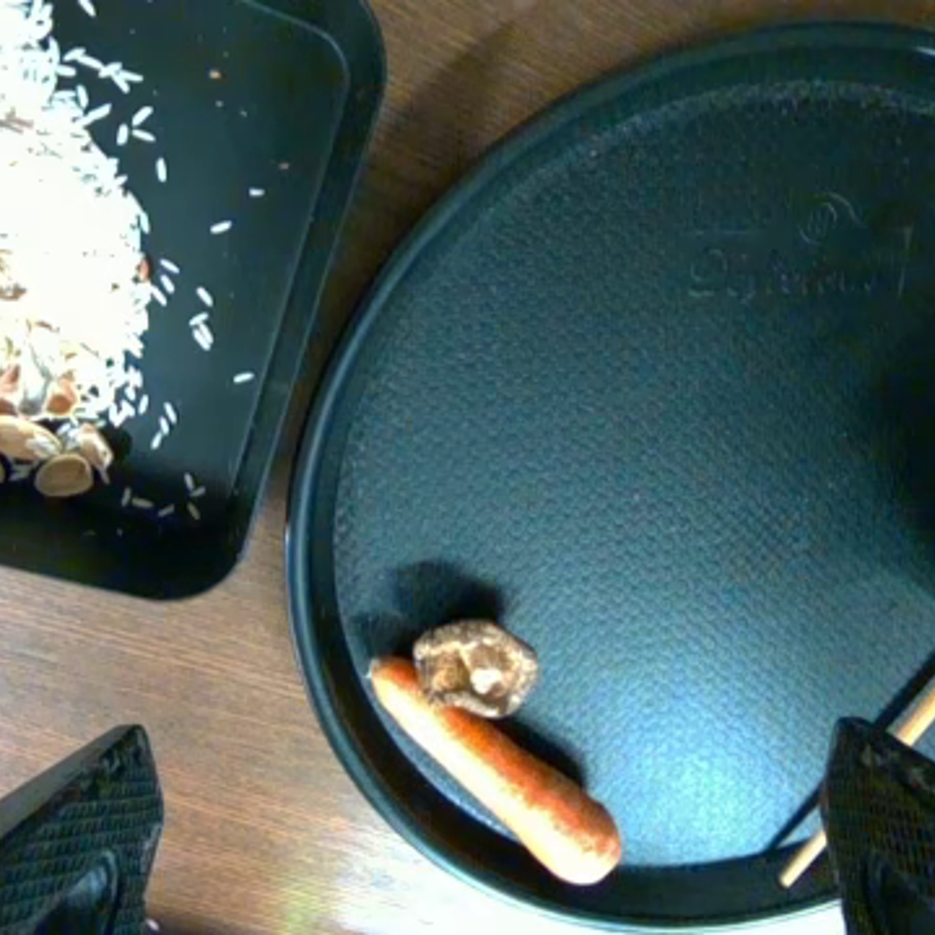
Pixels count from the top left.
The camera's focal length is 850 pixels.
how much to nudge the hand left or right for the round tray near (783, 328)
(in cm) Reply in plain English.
Centering the tool tip on the round tray near (783, 328) calls for a sideways translation of 10.4 centimetres right.

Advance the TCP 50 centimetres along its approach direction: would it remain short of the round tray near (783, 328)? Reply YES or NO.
NO.

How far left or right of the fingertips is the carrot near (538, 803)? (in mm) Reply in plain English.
The sideways correction needed to align the end effector with the carrot near (538, 803) is 17 millimetres right.

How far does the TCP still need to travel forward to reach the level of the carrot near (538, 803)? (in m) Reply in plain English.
The approach-axis offset between the TCP and the carrot near (538, 803) is 0.167 metres.

